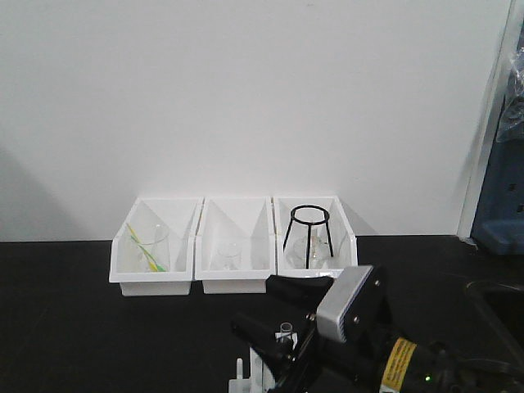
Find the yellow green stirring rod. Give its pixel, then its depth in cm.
(155, 265), 86.1 cm
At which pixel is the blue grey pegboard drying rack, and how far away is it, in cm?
(499, 220), 95.4 cm
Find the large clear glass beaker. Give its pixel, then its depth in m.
(153, 243), 0.960 m
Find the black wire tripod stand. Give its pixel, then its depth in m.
(310, 215), 0.957 m
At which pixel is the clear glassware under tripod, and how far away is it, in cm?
(295, 253), 91.9 cm
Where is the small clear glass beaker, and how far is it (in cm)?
(232, 252), 92.0 cm
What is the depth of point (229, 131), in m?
0.888
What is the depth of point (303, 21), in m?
0.799
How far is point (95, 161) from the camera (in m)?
0.914
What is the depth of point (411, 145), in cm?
91.6
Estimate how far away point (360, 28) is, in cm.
81.1
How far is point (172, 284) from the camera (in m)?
0.773
